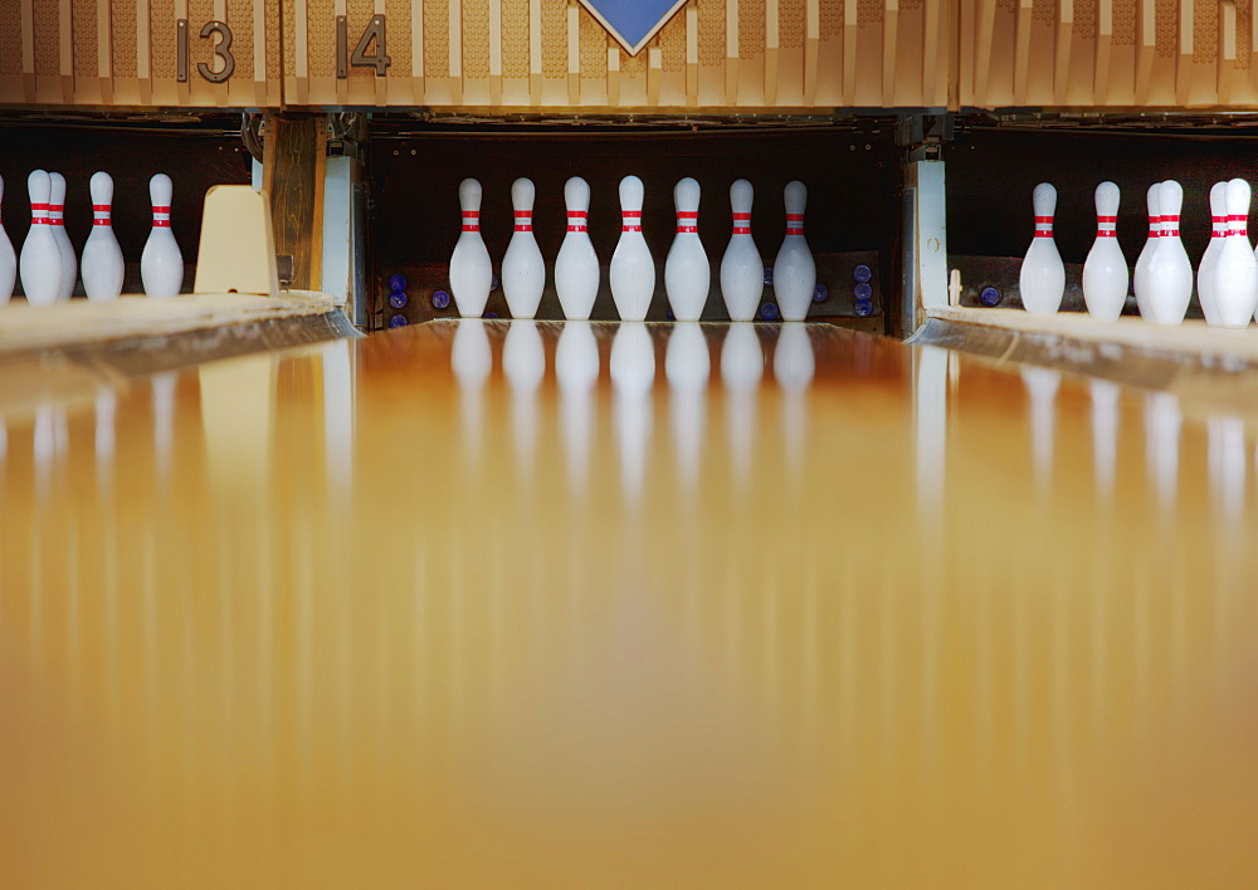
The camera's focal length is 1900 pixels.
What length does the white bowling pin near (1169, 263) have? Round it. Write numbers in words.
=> thirty-five centimetres
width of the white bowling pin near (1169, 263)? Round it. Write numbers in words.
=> eleven centimetres
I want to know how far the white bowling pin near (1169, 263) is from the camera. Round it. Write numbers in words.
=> four hundred sixty-seven centimetres
